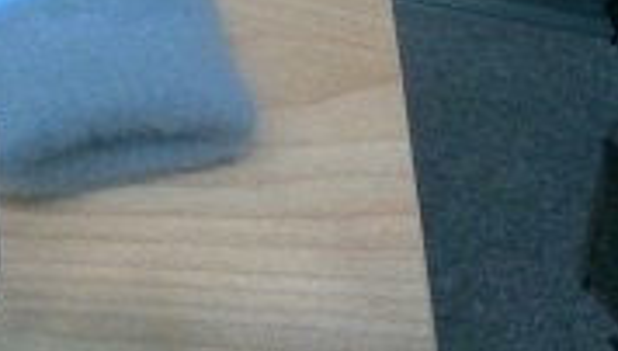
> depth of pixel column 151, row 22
15.6 cm
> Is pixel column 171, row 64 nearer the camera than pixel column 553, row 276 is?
yes
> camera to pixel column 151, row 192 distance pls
14.7 cm
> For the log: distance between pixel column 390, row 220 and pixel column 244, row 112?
3.7 cm
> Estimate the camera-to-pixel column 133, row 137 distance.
13.6 cm
